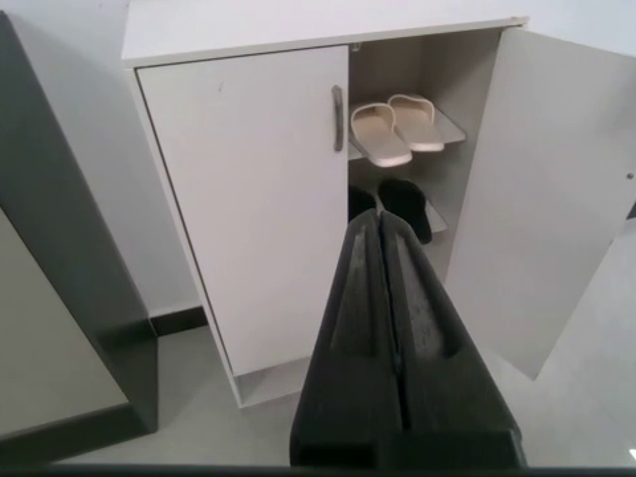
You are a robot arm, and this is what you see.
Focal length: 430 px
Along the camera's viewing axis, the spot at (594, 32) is 101.5 centimeters out.
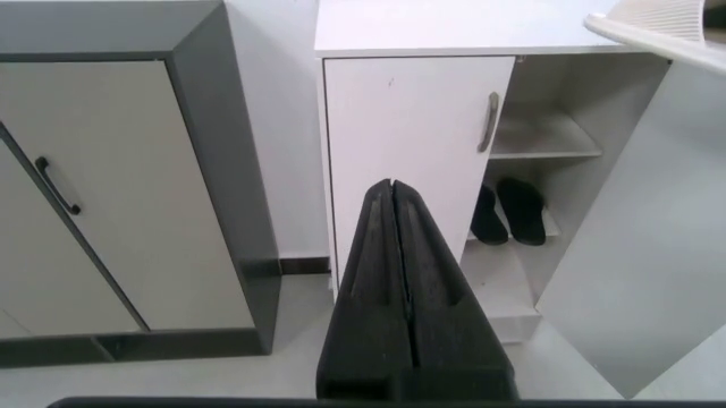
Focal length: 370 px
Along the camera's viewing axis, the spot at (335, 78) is 51.3 centimeters out.
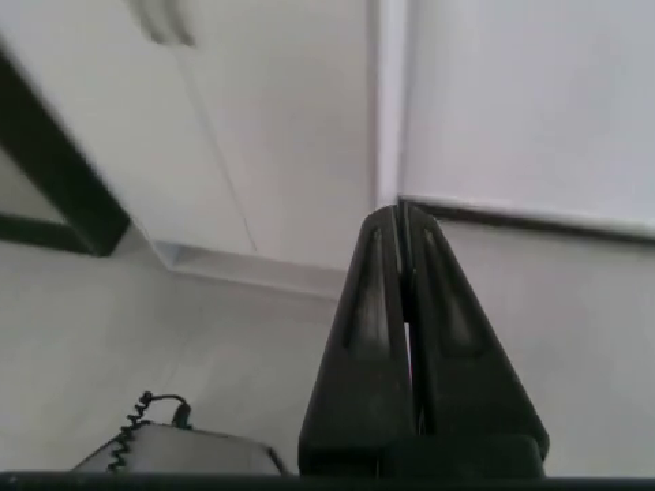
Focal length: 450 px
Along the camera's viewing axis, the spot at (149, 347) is 112.1 centimeters out.
